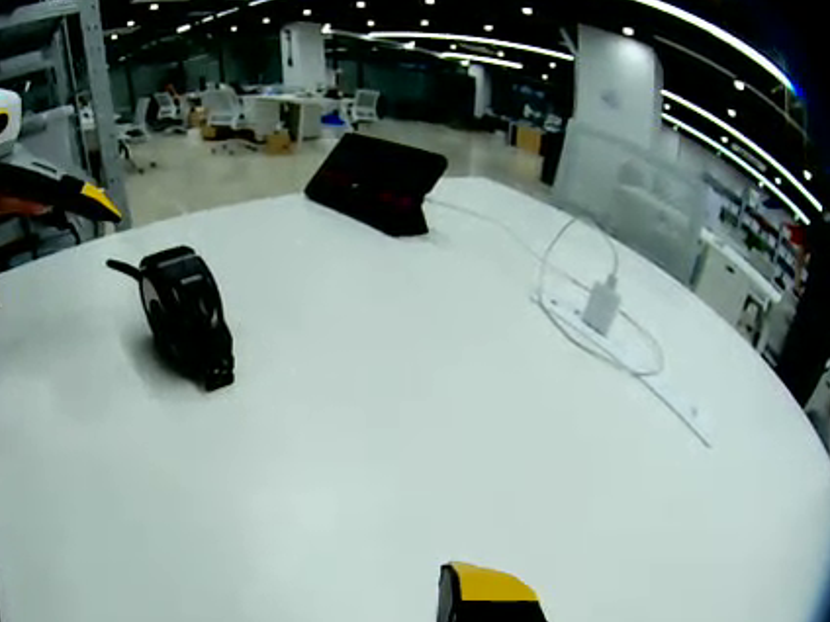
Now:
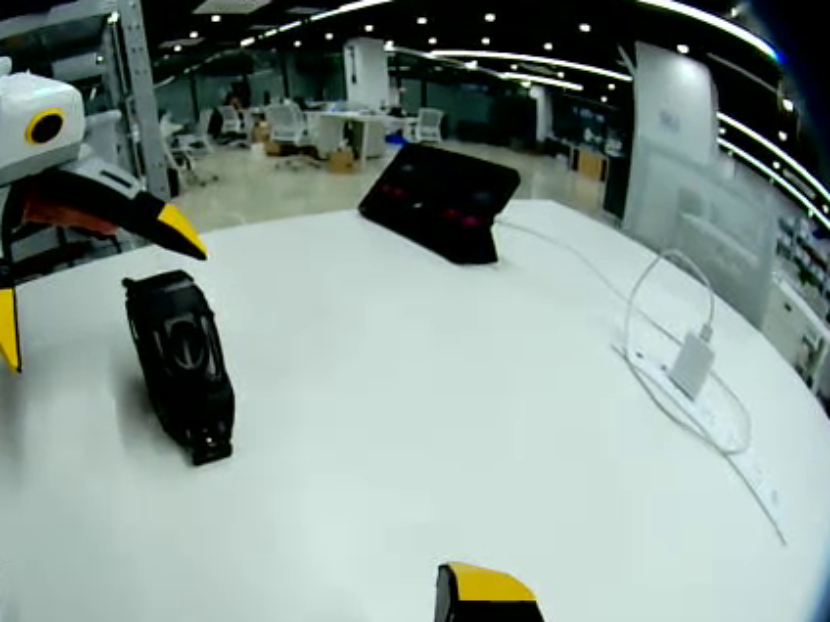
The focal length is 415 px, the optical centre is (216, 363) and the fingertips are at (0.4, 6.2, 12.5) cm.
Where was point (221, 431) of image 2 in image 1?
[225, 364]
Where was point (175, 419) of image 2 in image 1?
[188, 357]
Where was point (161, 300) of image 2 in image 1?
[174, 267]
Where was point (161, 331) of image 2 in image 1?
[179, 288]
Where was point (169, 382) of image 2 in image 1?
[183, 329]
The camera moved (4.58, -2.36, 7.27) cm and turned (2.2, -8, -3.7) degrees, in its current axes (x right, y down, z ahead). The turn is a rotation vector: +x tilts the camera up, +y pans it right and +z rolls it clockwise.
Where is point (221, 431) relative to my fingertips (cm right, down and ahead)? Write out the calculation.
Match in image 1: (225, 364)
Lens distortion: small
Without the rotation = (225, 364) rotated by (-2.2, 8, 3.7) degrees = (283, 383)
Shift in x = 283 - 221 = 62 px
Pixels from centre = 283 - 216 = 67 px
Depth = (focal length · move right - pixels from centre · move ahead) / shift = (415 · 4.58 - 67 · 7.27) / 62 = (1900.7 - 487.09) / 62 = 1413.61 / 62 = 22.8 cm
Right of the camera = (x - centre x) · depth / focal length = (221 - 216) · 22.8 / 415 = 0.3 cm
Down from the camera = (y - centre y) · depth / focal length = (431 - 363) · 22.8 / 415 = 3.7 cm
From the fingertips = (right, down, depth) - fingertips = (0.3, 3.7, 22.8) - (0.4, 6.2, 12.5) = (-0.1, -2.5, 10.3) cm
Between the fingers? no
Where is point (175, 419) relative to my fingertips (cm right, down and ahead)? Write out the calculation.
Match in image 1: (188, 357)
Lens distortion: small
Without the rotation = (188, 357) rotated by (-2.2, 8, 3.7) degrees = (246, 373)
Shift in x = 246 - 175 = 71 px
Pixels from centre = 246 - 216 = 30 px
Depth = (focal length · move right - pixels from centre · move ahead) / shift = (415 · 4.58 - 30 · 7.27) / 71 = (1900.7 - 218.1) / 71 = 1682.6 / 71 = 23.7 cm
Right of the camera = (x - centre x) · depth / focal length = (175 - 216) · 23.7 / 415 = -2.3 cm
Down from the camera = (y - centre y) · depth / focal length = (419 - 363) · 23.7 / 415 = 3.2 cm
From the fingertips = (right, down, depth) - fingertips = (-2.3, 3.2, 23.7) - (0.4, 6.2, 12.5) = (-2.7, -3.0, 11.2) cm
Between the fingers? no
